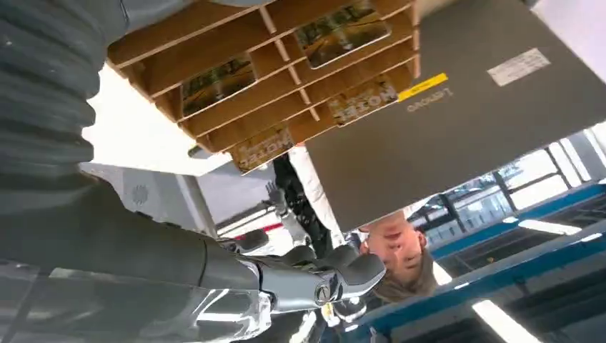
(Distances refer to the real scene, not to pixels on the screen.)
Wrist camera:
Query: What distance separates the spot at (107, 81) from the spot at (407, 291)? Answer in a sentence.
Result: The distance is about 83.2 centimetres.
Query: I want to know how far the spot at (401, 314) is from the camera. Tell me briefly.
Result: Close to 380.8 centimetres.
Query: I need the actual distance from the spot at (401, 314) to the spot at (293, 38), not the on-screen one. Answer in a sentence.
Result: It comes to 420.6 centimetres.
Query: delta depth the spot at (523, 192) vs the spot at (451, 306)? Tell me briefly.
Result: Around 172.0 centimetres deeper.
